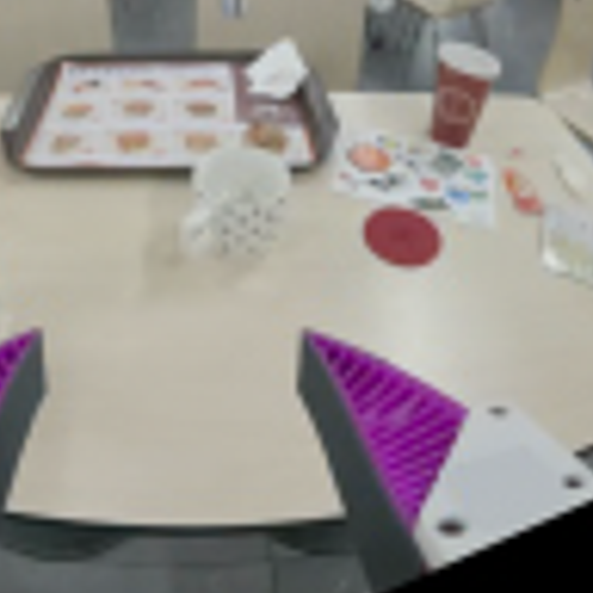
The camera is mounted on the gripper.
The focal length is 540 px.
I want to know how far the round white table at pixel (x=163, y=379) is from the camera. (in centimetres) 44.0 centimetres or so.
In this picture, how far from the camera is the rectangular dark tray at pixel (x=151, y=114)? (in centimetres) About 66.7 centimetres.
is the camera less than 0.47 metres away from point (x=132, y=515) yes
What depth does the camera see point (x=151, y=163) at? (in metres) Roughly 0.592 metres.
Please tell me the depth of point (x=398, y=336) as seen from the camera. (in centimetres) It's about 50.1 centimetres away.
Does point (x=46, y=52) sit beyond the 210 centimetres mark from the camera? no
